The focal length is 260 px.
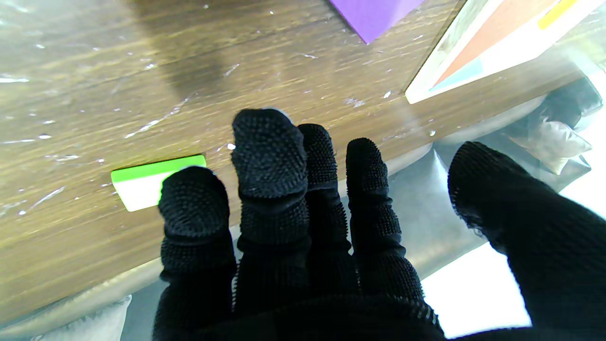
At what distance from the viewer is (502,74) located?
0.299 meters

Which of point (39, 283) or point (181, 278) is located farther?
point (39, 283)

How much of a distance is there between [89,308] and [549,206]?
0.576m

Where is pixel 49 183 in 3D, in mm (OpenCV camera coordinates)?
(-135, 8, 133)

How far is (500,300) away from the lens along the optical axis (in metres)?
0.460

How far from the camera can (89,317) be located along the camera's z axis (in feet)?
1.327

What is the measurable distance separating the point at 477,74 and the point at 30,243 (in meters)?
0.380

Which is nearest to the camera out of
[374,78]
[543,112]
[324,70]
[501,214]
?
[501,214]

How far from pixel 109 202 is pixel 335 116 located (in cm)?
17.7

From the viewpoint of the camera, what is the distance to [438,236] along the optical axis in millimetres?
475

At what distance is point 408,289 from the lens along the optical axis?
3.79 inches

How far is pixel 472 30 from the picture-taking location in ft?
0.497

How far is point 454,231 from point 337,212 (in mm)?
467

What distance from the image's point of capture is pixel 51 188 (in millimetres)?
137

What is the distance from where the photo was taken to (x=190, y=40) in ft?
0.311

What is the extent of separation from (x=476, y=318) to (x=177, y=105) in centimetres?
56.4

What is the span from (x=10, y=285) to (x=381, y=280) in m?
0.347

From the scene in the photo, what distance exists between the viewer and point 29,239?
176 millimetres

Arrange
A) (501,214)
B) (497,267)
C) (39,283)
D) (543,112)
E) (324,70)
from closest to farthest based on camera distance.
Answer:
(501,214) < (324,70) < (39,283) < (497,267) < (543,112)

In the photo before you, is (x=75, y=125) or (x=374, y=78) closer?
(x=75, y=125)

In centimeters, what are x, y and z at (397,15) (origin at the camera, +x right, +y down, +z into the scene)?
(4.0, -6.9, 11.7)

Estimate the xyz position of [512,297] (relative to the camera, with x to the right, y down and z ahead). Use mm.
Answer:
(368, 235, 464)

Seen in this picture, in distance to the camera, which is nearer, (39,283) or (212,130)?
(212,130)
